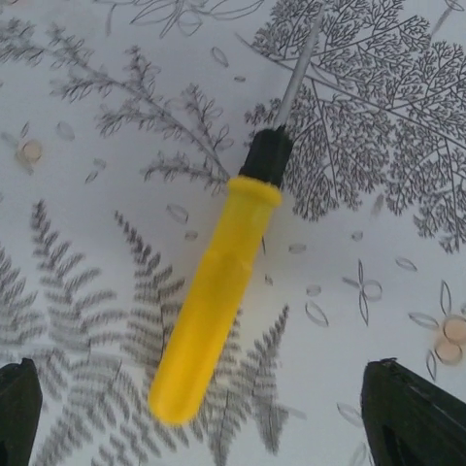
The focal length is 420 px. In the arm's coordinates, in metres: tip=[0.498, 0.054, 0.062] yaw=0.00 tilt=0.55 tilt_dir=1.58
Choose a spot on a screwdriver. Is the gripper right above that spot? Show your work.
Screwdriver: pixel (209, 311)
Going straight down, the gripper lands at: (201, 355)
Error right in the image ≈ 0.003 m
Error up in the image ≈ 0.013 m
Image right, in the arm's axes = (cos(yaw), sin(yaw)) = (cos(0.00), sin(0.00)) = (1.000, 0.000)
Image up, in the arm's axes = (-sin(yaw), cos(yaw)) = (0.000, 1.000)
Move = error right × image right + error up × image up = 0.003 × (1.000, 0.000) + 0.013 × (0.000, 1.000) = (0.003, 0.013) m
New position = tip + move = (0.498, 0.054) + (0.003, 0.013) = (0.501, 0.067) m
Length of the move = √(0.003² + 0.013²) = 0.013 m
Lined up (within 0.02 m)? 0.013 < 0.02, so yes
